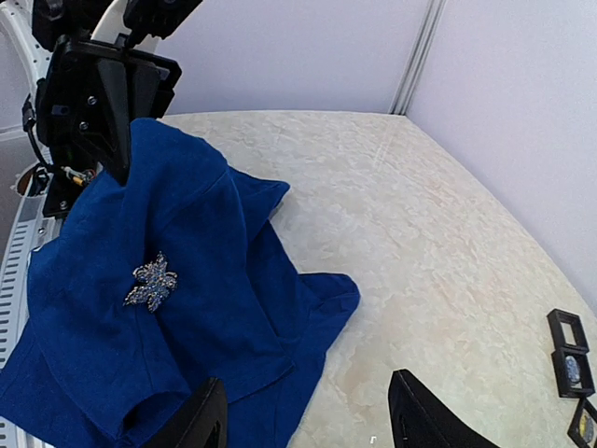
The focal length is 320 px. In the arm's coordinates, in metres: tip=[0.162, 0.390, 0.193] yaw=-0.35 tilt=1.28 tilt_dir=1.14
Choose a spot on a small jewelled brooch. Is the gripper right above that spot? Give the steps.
Small jewelled brooch: pixel (156, 277)
Where the gripper would land: below the image
Error right in the image ≈ -0.076 m
Error up in the image ≈ 0.080 m
Image right, in the arm's axes = (cos(yaw), sin(yaw)) = (cos(-0.35), sin(-0.35)) = (0.939, -0.343)
Image up, in the arm's axes = (-sin(yaw), cos(yaw)) = (0.343, 0.939)
Move = error right × image right + error up × image up = -0.076 × (0.939, -0.343) + 0.080 × (0.343, 0.939) = (-0.044, 0.101) m
Target = tip + move = (0.162, 0.390) + (-0.044, 0.101) = (0.118, 0.491) m
Length of the move = √((-0.044)² + 0.101²) = 0.110 m
Lined up (within 0.02 m)? 0.110 ≥ 0.02, so no
